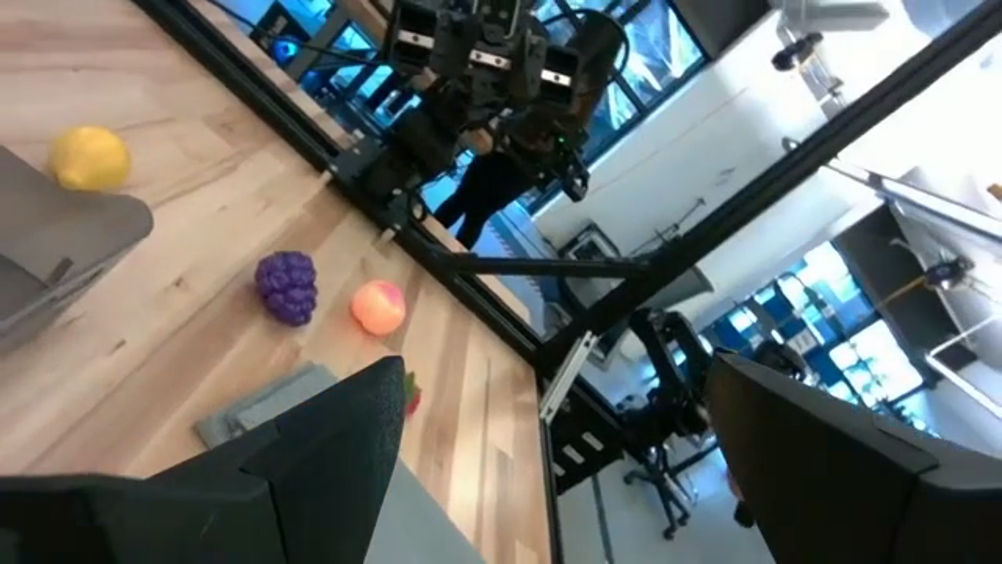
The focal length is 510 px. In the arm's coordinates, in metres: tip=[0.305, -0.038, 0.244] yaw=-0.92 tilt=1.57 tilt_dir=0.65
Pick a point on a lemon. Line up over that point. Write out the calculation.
Lemon: at (88, 157)
Going straight down, the gripper lands: below the picture
Gap right in the picture ≈ -0.209 m
Gap up in the picture ≈ 0.244 m
Picture right, in the arm's axes = (cos(yaw), sin(yaw)) = (cos(-0.92), sin(-0.92)) = (0.606, -0.796)
Picture up, in the arm's axes = (-sin(yaw), cos(yaw)) = (0.796, 0.606)
Move = gap right × picture right + gap up × picture up = -0.209 × (0.606, -0.796) + 0.244 × (0.796, 0.606) = (0.068, 0.314) m
New position = tip + move = (0.305, -0.038) + (0.068, 0.314) = (0.373, 0.276) m
Length of the move = √(0.068² + 0.314²) = 0.321 m
Lined up before the move (within 0.02 m)? 0.321 ≥ 0.02, so no
